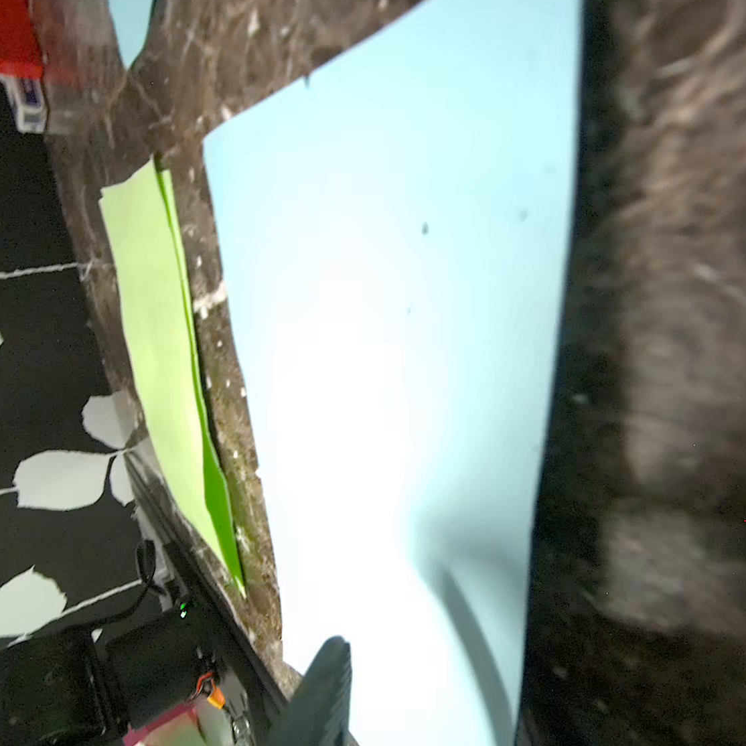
- In the wrist camera image, does the gripper need to move up or down to point straight at the green sheet at pixel (138, 205)? Answer in a sentence.
- In my own camera frame, to point at the green sheet at pixel (138, 205) I have to go up.
- Looking at this frame, should the TCP go left to align with the green sheet at pixel (138, 205)?
- Yes.
- how far ahead of the gripper tips is the green sheet at pixel (138, 205) along its axis
(Unit: cm) Answer in a sentence.
- Along where the gripper points, the separation between its tips and the green sheet at pixel (138, 205) is 17.8 cm.
